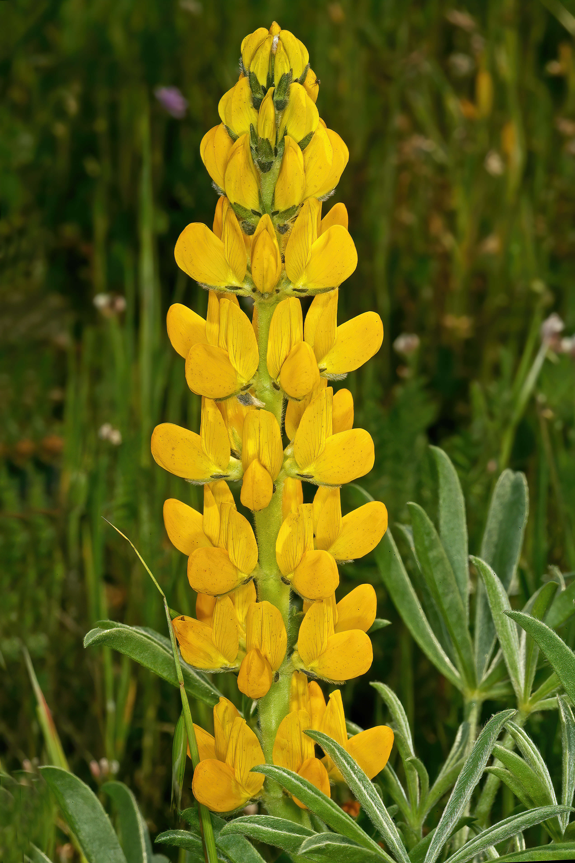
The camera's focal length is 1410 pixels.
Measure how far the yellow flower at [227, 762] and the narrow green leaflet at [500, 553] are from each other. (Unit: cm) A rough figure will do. 9 cm
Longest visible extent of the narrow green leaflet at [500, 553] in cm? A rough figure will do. 4 cm
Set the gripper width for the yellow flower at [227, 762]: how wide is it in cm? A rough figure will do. 1 cm
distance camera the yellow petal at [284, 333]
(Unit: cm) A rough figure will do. 23 cm
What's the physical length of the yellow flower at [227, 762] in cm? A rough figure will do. 2 cm
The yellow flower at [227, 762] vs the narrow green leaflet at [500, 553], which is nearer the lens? the yellow flower
